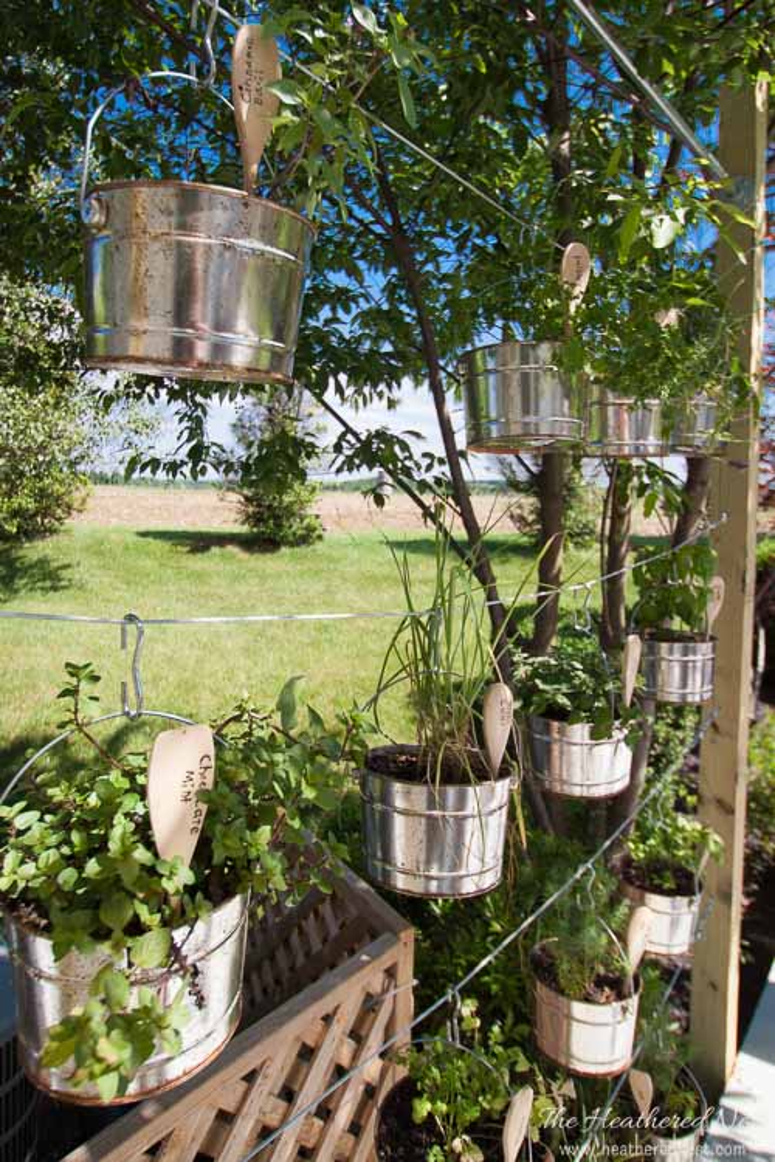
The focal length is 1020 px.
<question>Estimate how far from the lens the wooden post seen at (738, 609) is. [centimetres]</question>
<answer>~204 centimetres</answer>
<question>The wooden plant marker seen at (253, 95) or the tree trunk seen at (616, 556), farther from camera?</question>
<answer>the tree trunk</answer>
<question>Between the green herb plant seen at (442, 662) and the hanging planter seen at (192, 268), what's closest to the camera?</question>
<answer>the hanging planter</answer>
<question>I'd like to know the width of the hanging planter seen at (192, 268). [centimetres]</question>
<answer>~20 centimetres</answer>
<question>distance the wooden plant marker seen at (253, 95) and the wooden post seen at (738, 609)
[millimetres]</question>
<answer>~1470 millimetres</answer>
